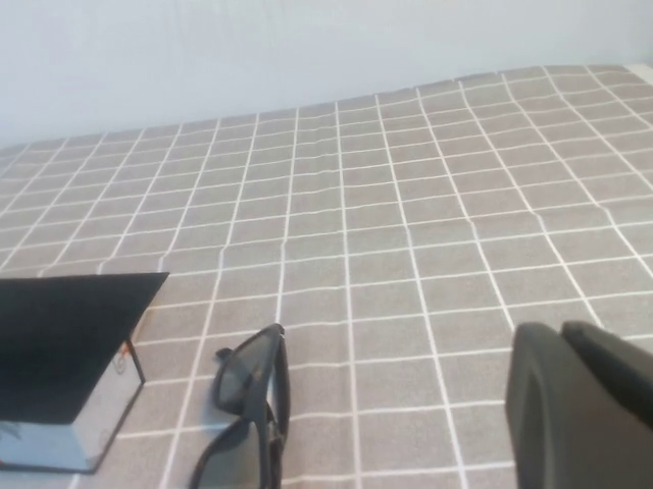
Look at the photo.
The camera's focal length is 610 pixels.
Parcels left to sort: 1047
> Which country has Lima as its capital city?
Peru
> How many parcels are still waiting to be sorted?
1047 parcels
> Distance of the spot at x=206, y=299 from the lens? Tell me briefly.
Around 43.7 cm.
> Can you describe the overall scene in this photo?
The photo shows a brownish-grey surface marked with a grid of pale lines, with a plain pale area beyond it. A few items are in the nearer part of the view, including dark glasses and a box with a black top. A blurry dark shape fills the lower right corner.
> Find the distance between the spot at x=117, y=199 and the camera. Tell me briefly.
About 60.2 cm.
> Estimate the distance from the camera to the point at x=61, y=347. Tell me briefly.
Approximately 35.0 cm.
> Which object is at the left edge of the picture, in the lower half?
It is a box with a black top and a light-coloured side.
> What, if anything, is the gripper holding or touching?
Nothing that can be seen
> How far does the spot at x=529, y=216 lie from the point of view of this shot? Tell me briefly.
Roughly 47.9 cm from the viewpoint.
